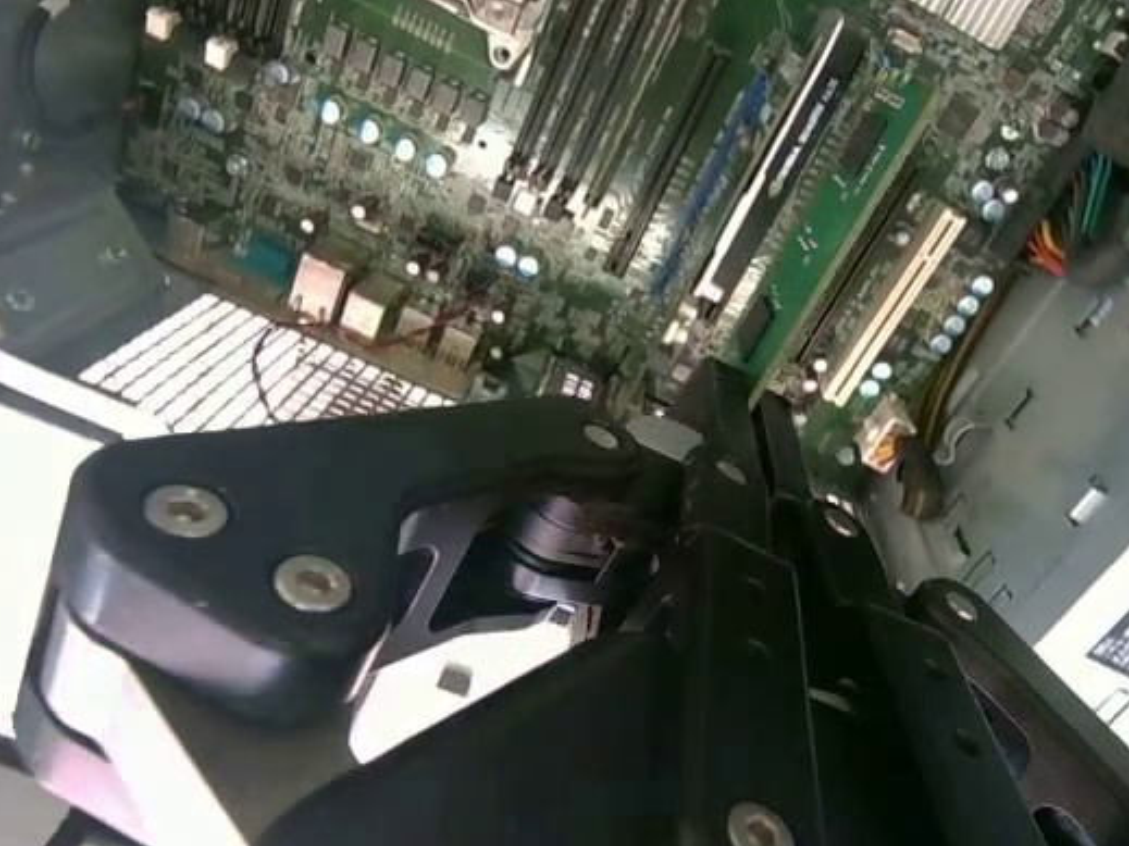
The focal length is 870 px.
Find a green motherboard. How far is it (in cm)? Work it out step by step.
Location: (579, 172)
Edges: (149, 210), (1030, 210)
Size in the image = 1030 - 149 = 881 px
Actual size ≈ 33.4 cm
Depth = focal length × actual size / size in the image = 870 × 33.4 / 881 = 33.0 cm
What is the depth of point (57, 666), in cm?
7.5
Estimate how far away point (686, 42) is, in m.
0.298
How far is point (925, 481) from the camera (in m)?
0.312
